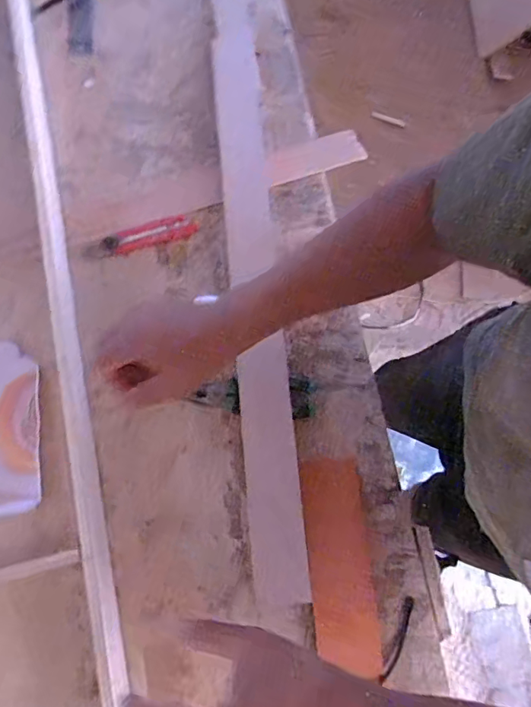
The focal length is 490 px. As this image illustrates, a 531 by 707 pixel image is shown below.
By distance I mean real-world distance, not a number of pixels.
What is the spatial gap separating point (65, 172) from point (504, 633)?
1.452 meters

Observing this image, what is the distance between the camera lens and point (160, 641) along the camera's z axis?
1.816 ft

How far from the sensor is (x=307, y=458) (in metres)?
0.611

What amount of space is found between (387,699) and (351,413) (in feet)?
1.044

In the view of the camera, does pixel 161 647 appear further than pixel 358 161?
No

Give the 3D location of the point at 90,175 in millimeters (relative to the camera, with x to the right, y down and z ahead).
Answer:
(-255, -261, 709)

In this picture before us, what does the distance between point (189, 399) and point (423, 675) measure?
41.7cm

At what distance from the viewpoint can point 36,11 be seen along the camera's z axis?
806mm

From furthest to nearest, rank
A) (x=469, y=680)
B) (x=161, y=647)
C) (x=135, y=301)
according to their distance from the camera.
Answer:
(x=469, y=680), (x=135, y=301), (x=161, y=647)

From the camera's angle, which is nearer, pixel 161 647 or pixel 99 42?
pixel 161 647

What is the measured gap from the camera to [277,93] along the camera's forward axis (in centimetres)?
79.1

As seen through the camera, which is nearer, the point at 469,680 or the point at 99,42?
the point at 99,42

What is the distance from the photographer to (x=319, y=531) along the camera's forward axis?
584mm

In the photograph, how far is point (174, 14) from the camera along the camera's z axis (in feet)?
2.681

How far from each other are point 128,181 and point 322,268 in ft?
1.039

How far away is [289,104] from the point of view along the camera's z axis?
787 mm

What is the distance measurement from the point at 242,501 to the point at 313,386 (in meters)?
0.174

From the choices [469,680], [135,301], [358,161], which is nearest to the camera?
[135,301]

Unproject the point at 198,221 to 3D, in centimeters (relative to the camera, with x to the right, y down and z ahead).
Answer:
(-9.8, -19.1, 70.3)

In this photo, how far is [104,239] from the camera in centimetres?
68.9

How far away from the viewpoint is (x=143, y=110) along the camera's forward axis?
2.507 ft

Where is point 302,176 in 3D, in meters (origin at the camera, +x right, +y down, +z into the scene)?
(0.056, -0.268, 0.735)

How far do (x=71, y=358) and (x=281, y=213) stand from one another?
36.2cm
